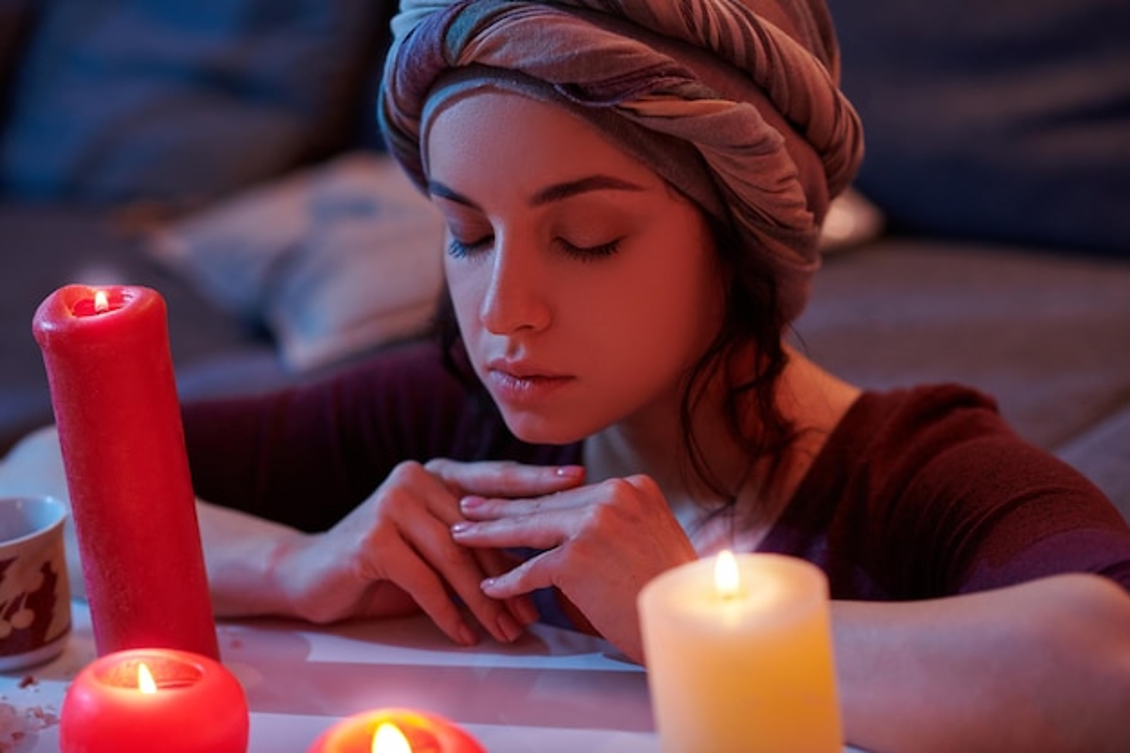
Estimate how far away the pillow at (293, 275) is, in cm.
215.5
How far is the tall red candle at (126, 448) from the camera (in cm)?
105.6
